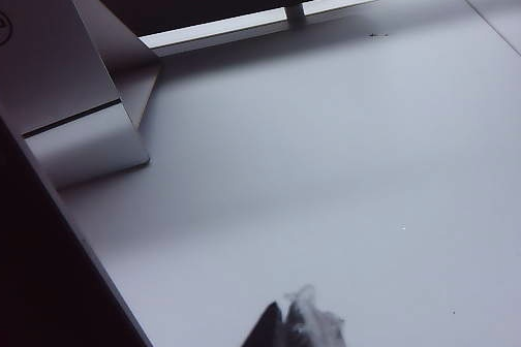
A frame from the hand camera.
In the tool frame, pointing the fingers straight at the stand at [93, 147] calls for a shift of 18 cm to the left and 13 cm down.
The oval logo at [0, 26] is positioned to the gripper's left.
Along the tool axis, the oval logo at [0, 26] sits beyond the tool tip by 23 cm.
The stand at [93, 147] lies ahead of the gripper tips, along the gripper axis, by 24 cm.
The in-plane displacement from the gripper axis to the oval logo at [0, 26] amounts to 21 cm to the left and 3 cm down.
